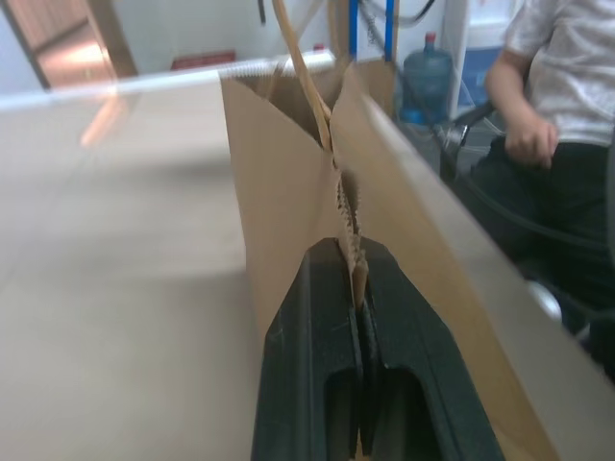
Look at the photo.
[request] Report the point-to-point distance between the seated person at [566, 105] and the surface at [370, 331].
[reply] ~102.2 centimetres.
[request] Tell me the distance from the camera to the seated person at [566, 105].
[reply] ~85.4 centimetres.
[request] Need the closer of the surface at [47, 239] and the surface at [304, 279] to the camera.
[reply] The surface at [304, 279].
